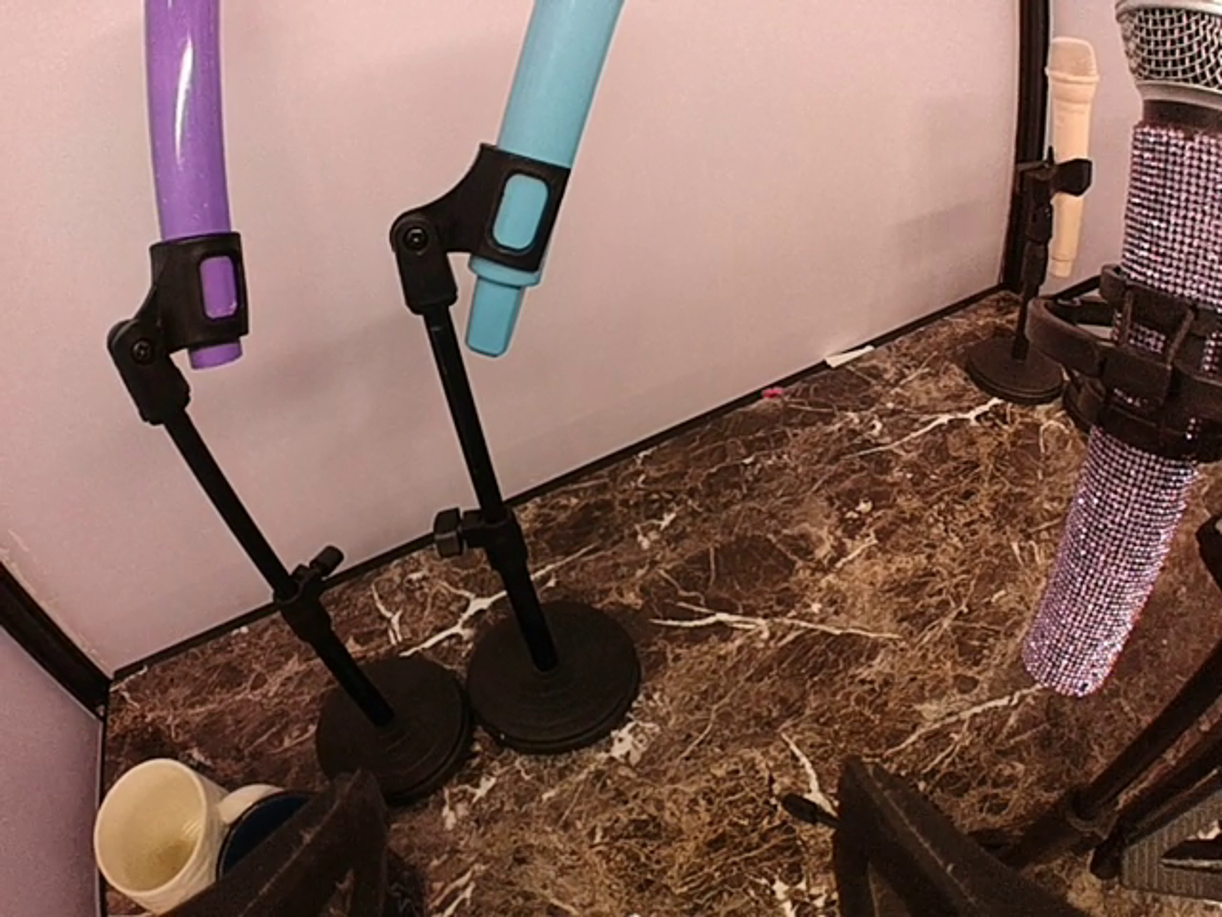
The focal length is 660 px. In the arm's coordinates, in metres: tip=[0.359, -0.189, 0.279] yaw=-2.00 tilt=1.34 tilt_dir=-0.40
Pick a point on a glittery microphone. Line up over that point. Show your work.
Glittery microphone: pixel (1152, 438)
Going straight down, the gripper lands: below the picture
Gap right in the picture ≈ 0.146 m
Gap up in the picture ≈ 0.063 m
Picture right, in the arm's axes = (cos(yaw), sin(yaw)) = (cos(-2.00), sin(-2.00)) = (-0.416, -0.909)
Picture up, in the arm's axes = (-sin(yaw), cos(yaw)) = (0.909, -0.416)
Move = gap right · picture right + gap up · picture up = 0.146 · (-0.416, -0.909) + 0.063 · (0.909, -0.416) = (-0.003, -0.159) m
New position = tip + move = (0.359, -0.189) + (-0.003, -0.159) = (0.356, -0.348) m
Distance to move = √((-0.003)² + (-0.159)²) = 0.159 m
Lined up already (within 0.02 m)? 0.159 ≥ 0.02, so no
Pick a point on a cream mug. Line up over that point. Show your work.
Cream mug: pixel (163, 822)
Going straight down, the gripper lands: below the picture
Gap right in the picture ≈ -0.307 m
Gap up in the picture ≈ 0.063 m
Picture right, in the arm's axes = (cos(yaw), sin(yaw)) = (cos(-2.00), sin(-2.00)) = (-0.416, -0.909)
Picture up, in the arm's axes = (-sin(yaw), cos(yaw)) = (0.909, -0.416)
Move = gap right · picture right + gap up · picture up = -0.307 · (-0.416, -0.909) + 0.063 · (0.909, -0.416) = (0.185, 0.253) m
New position = tip + move = (0.359, -0.189) + (0.185, 0.253) = (0.544, 0.064) m
Distance to move = √(0.185² + 0.253²) = 0.313 m
Lined up already (within 0.02 m)? 0.313 ≥ 0.02, so no
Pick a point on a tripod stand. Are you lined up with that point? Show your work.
Tripod stand: pixel (396, 717)
Going straight down, the gripper lands: below the picture
Gap right in the picture ≈ -0.172 m
Gap up in the picture ≈ 0.167 m
Picture right, in the arm's axes = (cos(yaw), sin(yaw)) = (cos(-2.00), sin(-2.00)) = (-0.416, -0.909)
Picture up, in the arm's axes = (-sin(yaw), cos(yaw)) = (0.909, -0.416)
Move = gap right · picture right + gap up · picture up = -0.172 · (-0.416, -0.909) + 0.167 · (0.909, -0.416) = (0.223, 0.087) m
New position = tip + move = (0.359, -0.189) + (0.223, 0.087) = (0.582, -0.102) m
Distance to move = √(0.223² + 0.087²) = 0.239 m
Lined up (within 0.02 m)? 0.239 ≥ 0.02, so no
